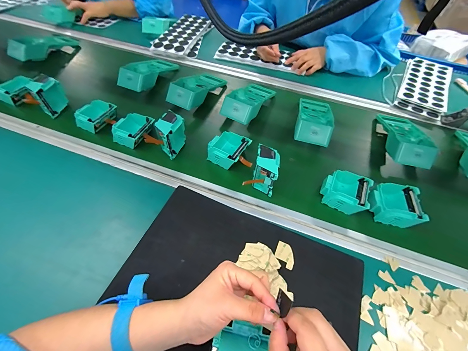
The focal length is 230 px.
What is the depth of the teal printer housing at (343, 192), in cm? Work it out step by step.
Edges: (320, 188), (369, 205)
Real size ≈ 10.2 cm
Apparent size = √((369 - 320)² + (205 - 188)²) = 52 px
Depth = focal length × real size / apparent size = 230 × 10.2 / 52 = 45.1 cm
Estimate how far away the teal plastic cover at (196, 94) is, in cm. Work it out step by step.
Edges: (168, 102), (219, 78)
Real size ≈ 15.9 cm
Apparent size = √((219 - 168)² + (102 - 78)²) = 56 px
Depth = focal length × real size / apparent size = 230 × 15.9 / 56 = 65.3 cm
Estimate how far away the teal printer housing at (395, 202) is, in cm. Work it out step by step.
Edges: (369, 210), (422, 210)
Real size ≈ 10.2 cm
Apparent size = 422 - 369 = 53 px
Depth = focal length × real size / apparent size = 230 × 10.2 / 53 = 44.3 cm
